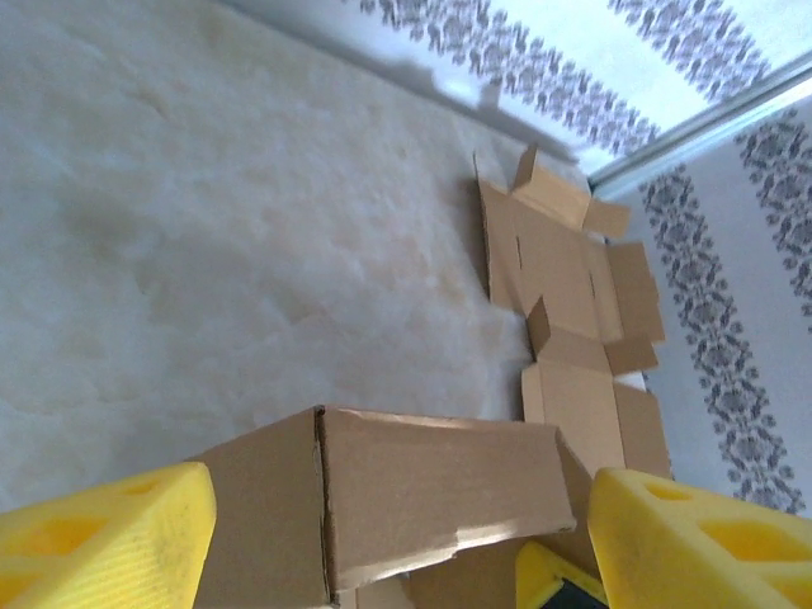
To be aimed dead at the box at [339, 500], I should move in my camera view down.
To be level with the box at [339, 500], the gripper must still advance 0.030m.
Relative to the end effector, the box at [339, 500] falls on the left.
